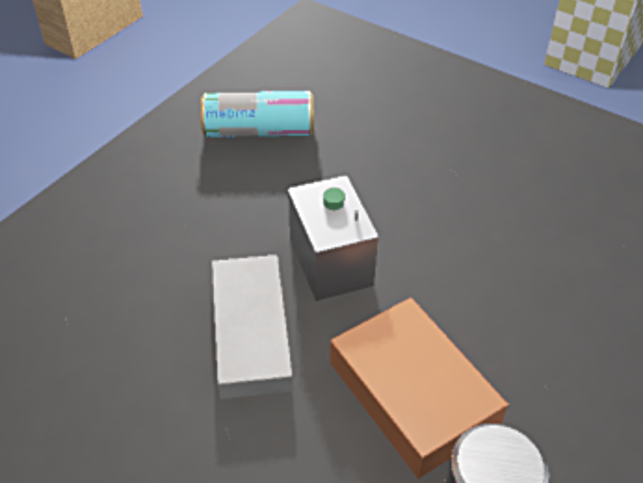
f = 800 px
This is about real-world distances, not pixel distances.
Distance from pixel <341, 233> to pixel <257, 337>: 0.13 m
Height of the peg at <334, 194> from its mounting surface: 0.01 m
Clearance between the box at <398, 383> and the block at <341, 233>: 0.05 m
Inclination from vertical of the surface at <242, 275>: 90 degrees
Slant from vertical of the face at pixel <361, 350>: 90 degrees
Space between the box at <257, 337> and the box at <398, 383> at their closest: 0.04 m
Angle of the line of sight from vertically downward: 42 degrees
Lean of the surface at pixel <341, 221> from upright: 90 degrees
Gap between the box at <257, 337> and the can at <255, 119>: 0.20 m
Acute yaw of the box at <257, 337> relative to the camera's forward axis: 8 degrees
